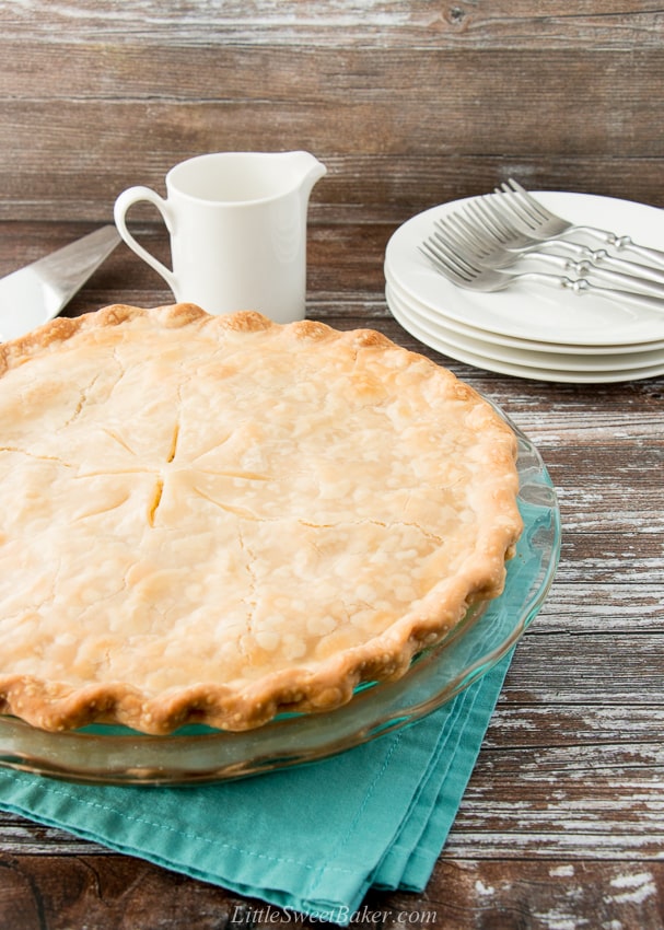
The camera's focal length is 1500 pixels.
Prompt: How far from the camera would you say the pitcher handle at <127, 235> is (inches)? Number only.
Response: 26.6

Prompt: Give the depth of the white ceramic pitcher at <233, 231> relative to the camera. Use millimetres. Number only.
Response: 657

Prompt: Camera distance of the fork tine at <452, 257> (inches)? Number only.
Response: 27.5

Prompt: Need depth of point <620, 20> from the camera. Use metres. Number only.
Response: 0.746

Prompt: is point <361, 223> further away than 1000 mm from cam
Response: No

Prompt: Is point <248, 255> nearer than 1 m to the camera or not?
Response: Yes

